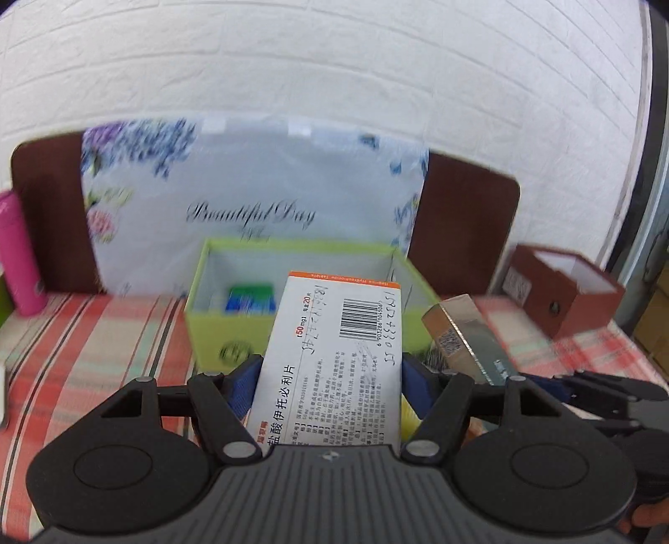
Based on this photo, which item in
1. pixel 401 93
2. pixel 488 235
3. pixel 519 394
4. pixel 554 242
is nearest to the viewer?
pixel 519 394

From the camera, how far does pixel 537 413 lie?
0.248 ft

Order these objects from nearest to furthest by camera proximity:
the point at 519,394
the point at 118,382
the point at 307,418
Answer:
the point at 519,394 → the point at 307,418 → the point at 118,382

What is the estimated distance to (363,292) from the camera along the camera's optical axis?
0.160 m

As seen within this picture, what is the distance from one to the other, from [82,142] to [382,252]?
1.531 feet

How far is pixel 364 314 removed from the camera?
0.151 m

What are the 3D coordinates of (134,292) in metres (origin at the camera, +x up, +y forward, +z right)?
(-0.014, 0.415, -0.303)

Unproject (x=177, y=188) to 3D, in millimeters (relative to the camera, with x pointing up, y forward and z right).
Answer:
(120, 352, -194)

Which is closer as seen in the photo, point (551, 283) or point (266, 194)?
point (266, 194)

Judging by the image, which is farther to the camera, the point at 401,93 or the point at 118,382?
the point at 401,93

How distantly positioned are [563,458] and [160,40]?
0.487m

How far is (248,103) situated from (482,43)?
37.2 centimetres

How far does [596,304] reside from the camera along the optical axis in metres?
0.435

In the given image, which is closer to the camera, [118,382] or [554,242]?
[118,382]

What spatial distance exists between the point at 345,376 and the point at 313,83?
0.366 m

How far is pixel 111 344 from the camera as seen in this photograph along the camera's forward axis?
1.044 feet

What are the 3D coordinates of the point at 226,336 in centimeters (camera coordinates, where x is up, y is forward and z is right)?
(-5.3, 29.3, -10.2)

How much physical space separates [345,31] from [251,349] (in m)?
0.409

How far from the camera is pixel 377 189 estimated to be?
0.414 m

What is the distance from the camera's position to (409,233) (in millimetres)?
463

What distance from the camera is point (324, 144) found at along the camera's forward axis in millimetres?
369

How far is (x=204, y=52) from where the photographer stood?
28.7cm

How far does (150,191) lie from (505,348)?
0.563 meters
